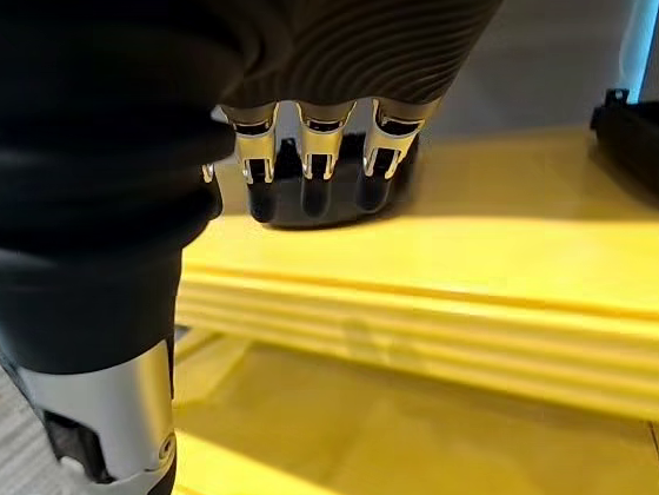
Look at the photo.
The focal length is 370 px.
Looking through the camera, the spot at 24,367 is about 6.0 centimeters away.
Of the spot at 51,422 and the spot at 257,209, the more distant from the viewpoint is the spot at 257,209.
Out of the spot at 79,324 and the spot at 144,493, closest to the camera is the spot at 79,324.
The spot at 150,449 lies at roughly 7.7 centimeters from the camera.
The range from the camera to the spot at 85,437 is 6.9 centimeters.
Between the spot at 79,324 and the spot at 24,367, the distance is 1.5 centimeters.
